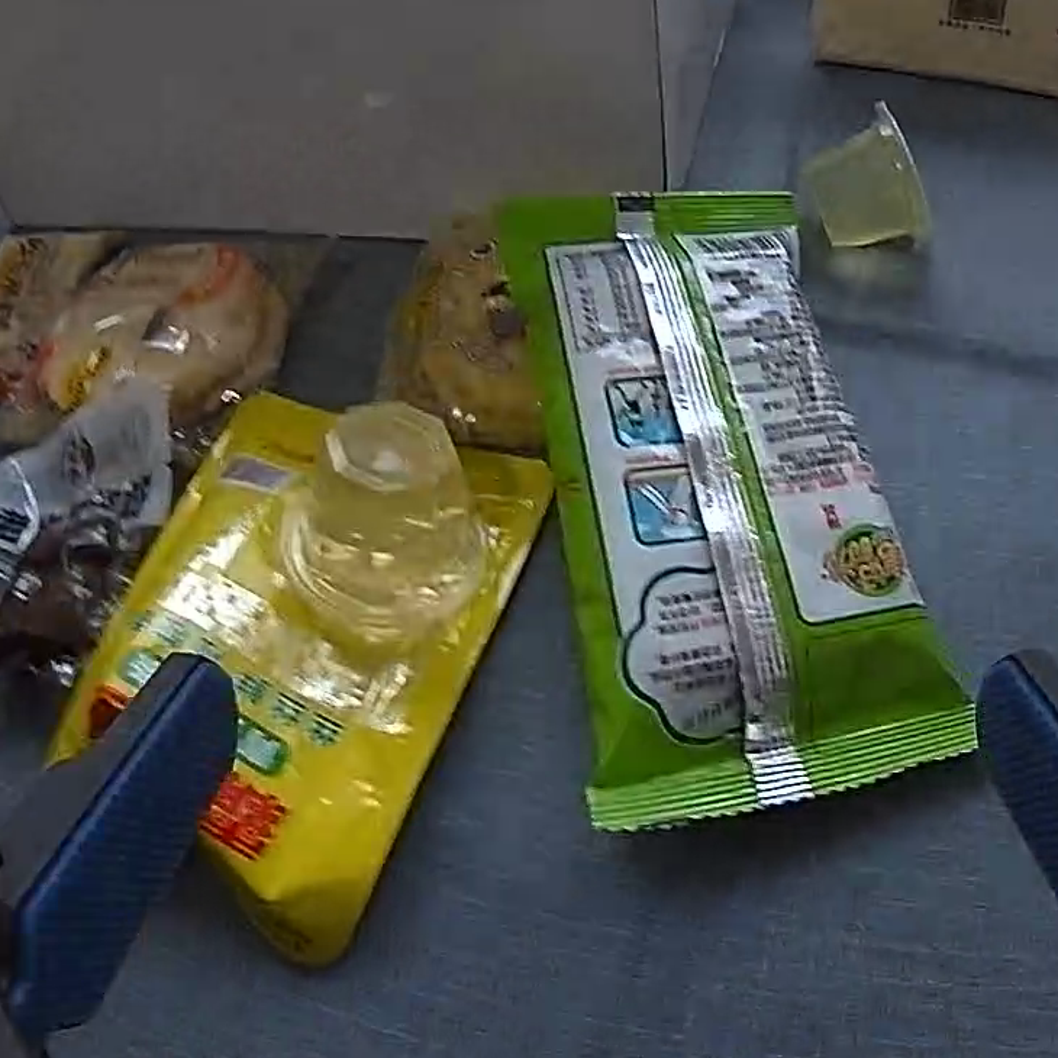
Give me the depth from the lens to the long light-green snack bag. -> Around 15.9 centimetres.
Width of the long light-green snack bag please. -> Around 6.6 centimetres.
